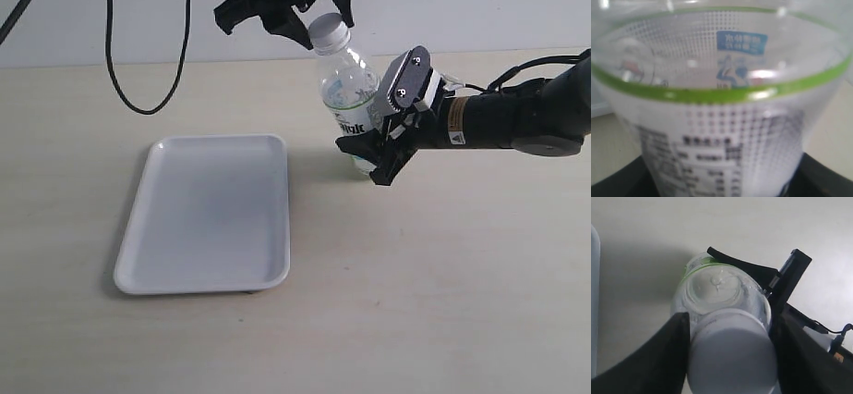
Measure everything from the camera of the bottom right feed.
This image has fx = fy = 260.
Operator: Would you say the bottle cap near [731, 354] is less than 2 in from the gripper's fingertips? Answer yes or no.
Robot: Yes
